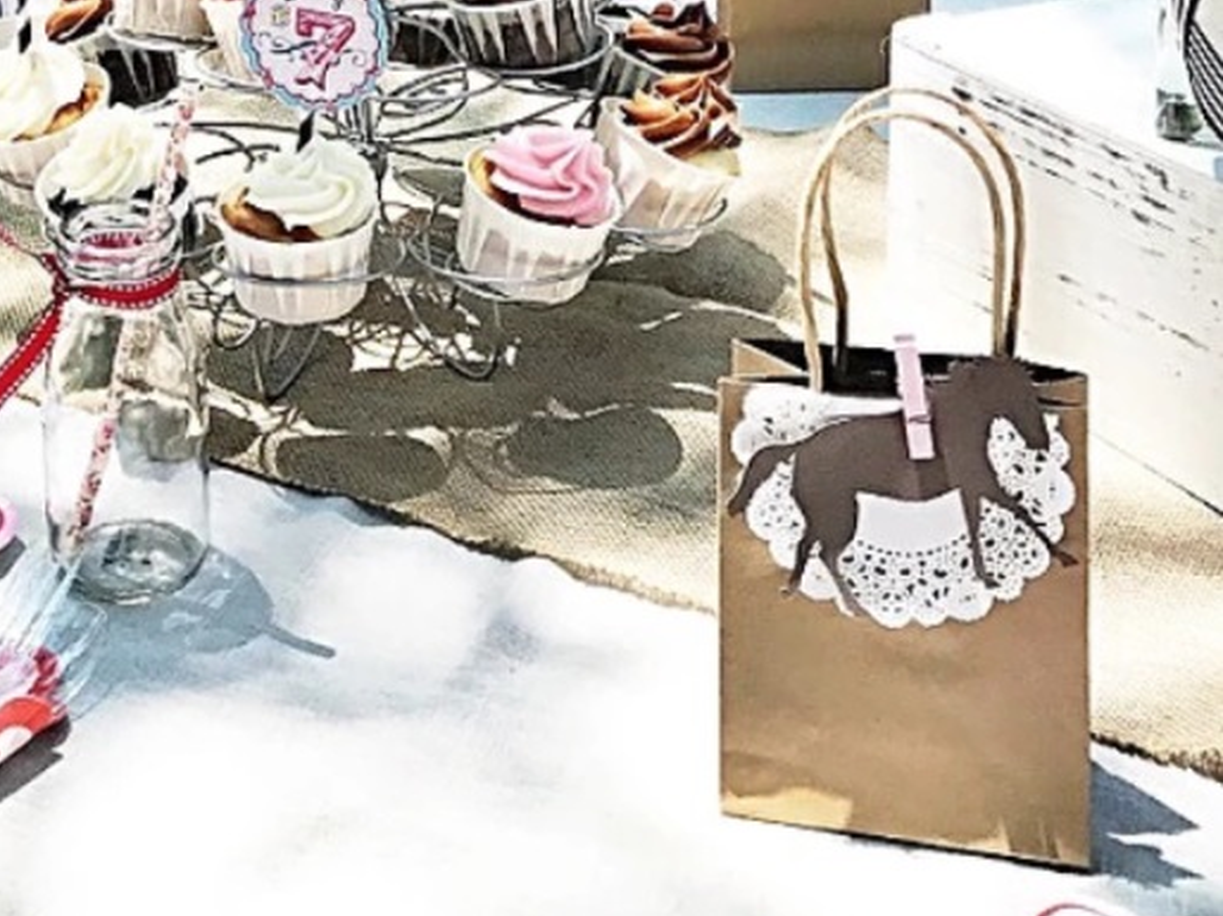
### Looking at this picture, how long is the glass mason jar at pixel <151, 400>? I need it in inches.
Approximately 5.5 inches.

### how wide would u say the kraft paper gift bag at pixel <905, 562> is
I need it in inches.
Approximately 4.5 inches.

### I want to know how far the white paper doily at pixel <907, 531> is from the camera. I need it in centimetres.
Approximately 125.1 centimetres.

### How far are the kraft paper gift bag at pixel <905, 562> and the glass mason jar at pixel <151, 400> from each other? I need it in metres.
Approximately 0.296 metres.

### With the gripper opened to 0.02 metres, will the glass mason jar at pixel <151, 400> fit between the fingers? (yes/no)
No.

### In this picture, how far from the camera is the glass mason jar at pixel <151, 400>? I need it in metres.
Approximately 1.426 metres.

